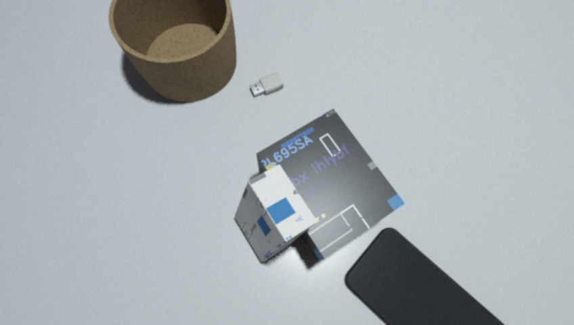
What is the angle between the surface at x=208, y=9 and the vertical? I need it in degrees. 3°
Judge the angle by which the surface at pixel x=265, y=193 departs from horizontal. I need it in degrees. 15°
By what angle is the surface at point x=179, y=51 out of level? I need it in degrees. 0°
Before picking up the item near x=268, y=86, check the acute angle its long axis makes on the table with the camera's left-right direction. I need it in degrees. 25°
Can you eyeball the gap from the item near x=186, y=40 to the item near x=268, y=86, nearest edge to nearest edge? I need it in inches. 0.9 in
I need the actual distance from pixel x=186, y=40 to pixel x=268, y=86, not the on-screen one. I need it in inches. 4.3 in
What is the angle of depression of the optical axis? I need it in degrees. 72°
